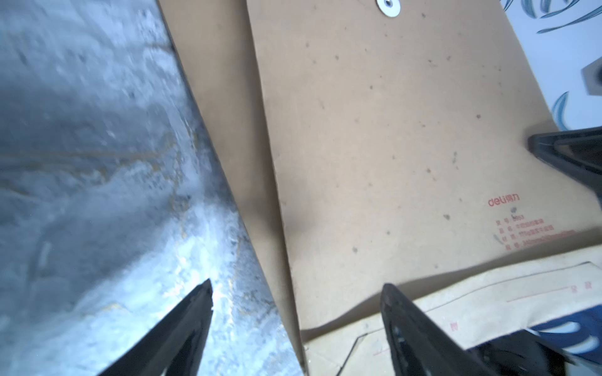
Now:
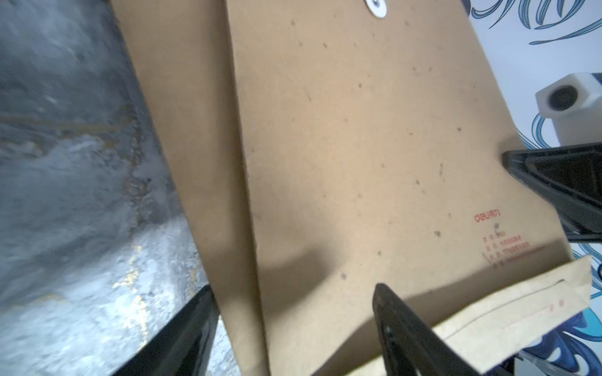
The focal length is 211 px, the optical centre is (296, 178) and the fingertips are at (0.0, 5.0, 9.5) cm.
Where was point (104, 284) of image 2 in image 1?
[156, 295]
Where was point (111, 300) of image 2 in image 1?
[162, 309]
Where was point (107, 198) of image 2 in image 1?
[156, 215]
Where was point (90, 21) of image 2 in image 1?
[138, 65]
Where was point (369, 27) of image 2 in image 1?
[381, 29]
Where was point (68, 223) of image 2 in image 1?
[126, 239]
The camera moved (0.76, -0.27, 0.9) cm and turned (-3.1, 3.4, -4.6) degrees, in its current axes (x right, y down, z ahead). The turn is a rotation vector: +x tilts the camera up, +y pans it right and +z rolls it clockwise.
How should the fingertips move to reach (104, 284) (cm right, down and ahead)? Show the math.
In image 1: (156, 295)
Lens distortion: small
Without the rotation = (156, 295) rotated by (3.1, -3.4, 4.6) degrees = (133, 273)
Parallax in x = 133 − 104 = 29 px
Pixels from centre = 133 − 296 = -163 px
Depth = (focal length × move right − pixels from centre × move ahead) / parallax = (211 × 0.76 − (-163) × 0.9) / 29 = (160.36 − (-146.7)) / 29 = 307.06 / 29 = 10.6 cm
Right of the camera ≈ -9.7 cm
Down from the camera ≈ 5.1 cm
From the fingertips = (right, down, depth) − fingertips = (-9.7, 5.1, 10.6) − (0.0, 5.0, 9.5) = (-9.7, 0.1, 1.1) cm
Between the fingers? no
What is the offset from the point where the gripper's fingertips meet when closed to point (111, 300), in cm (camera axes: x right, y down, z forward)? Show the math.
In image 1: (162, 309)
Lens distortion: small
Without the rotation = (162, 309) rotated by (3.1, -3.4, 4.6) degrees = (138, 287)
Parallax in x = 138 − 111 = 27 px
Pixels from centre = 138 − 296 = -158 px
Depth = (focal length × move right − pixels from centre × move ahead) / parallax = (211 × 0.76 − (-158) × 0.9) / 27 = (160.36 − (-142.2)) / 27 = 302.56 / 27 = 11.2 cm
Right of the camera ≈ -9.8 cm
Down from the camera ≈ 6.1 cm
From the fingertips = (right, down, depth) − fingertips = (-9.8, 6.1, 11.2) − (0.0, 5.0, 9.5) = (-9.8, 1.1, 1.7) cm
Between the fingers? no
